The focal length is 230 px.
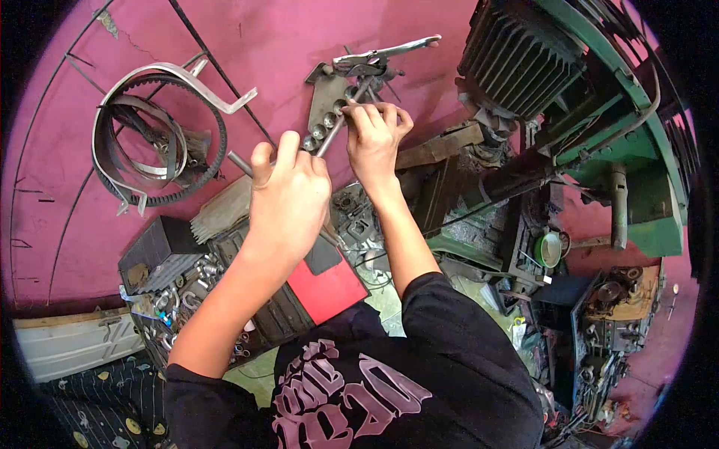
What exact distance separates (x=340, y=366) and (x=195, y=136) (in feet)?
1.633

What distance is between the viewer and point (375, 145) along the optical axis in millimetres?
308

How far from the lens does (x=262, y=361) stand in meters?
1.349

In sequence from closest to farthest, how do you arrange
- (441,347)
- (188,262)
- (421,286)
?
(441,347) → (421,286) → (188,262)

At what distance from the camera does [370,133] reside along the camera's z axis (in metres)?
0.301

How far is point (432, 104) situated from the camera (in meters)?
0.918

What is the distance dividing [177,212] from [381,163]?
1.971 ft

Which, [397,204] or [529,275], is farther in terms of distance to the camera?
[529,275]

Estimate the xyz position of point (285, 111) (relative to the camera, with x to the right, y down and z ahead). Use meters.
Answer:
(-0.172, -0.289, 0.515)

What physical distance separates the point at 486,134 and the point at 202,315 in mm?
1991

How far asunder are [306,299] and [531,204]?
0.891m

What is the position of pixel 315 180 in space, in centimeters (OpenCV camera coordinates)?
(-3.7, -4.3, 21.8)

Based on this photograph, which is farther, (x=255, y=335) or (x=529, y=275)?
(x=529, y=275)

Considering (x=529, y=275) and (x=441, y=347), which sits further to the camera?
(x=529, y=275)

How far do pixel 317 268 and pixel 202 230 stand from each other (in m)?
0.380

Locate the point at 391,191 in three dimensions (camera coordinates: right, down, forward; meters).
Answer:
(0.061, -0.054, 0.361)

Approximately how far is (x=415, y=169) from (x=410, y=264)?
110.8 centimetres

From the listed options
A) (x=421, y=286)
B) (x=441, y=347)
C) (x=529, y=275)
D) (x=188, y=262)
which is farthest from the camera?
(x=529, y=275)

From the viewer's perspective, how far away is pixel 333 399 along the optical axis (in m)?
0.282

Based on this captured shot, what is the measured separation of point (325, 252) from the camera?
23.87 inches

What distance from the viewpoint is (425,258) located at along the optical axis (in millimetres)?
373

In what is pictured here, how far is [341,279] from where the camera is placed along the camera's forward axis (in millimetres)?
634

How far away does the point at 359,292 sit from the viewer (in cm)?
63.3
